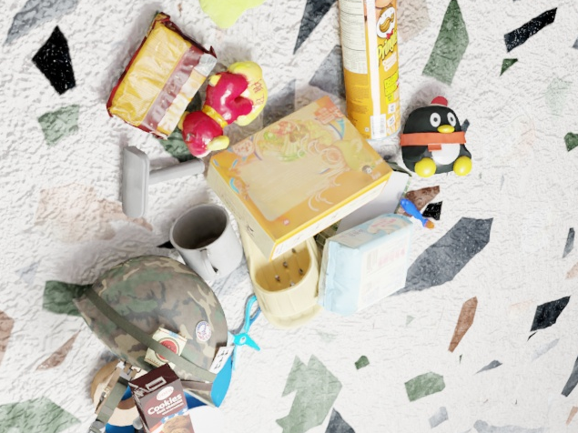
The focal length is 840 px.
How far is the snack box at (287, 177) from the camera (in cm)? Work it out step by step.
Edges: (231, 212), (361, 135)
Real size ≈ 20.0 cm
Size in the image = √((361 - 231)² + (212 - 135)²) = 151 px
Distance = focal length × real size / size in the image = 840 × 20.0 / 151 = 111.3 cm
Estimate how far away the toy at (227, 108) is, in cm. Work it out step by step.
Edges: (185, 143), (261, 68)
Real size ≈ 13.4 cm
Size in the image = √((261 - 185)² + (143 - 68)²) = 107 px
Distance = focal length × real size / size in the image = 840 × 13.4 / 107 = 105.2 cm
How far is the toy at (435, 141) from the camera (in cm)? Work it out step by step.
Edges: (436, 96), (436, 174)
Real size ≈ 11.6 cm
Size in the image = 174 - 96 = 78 px
Distance = focal length × real size / size in the image = 840 × 11.6 / 78 = 124.9 cm
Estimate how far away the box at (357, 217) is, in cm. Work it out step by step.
Edges: (319, 259), (409, 173)
Real size ≈ 19.0 cm
Size in the image = √((409 - 319)² + (259 - 173)²) = 124 px
Distance = focal length × real size / size in the image = 840 × 19.0 / 124 = 128.7 cm
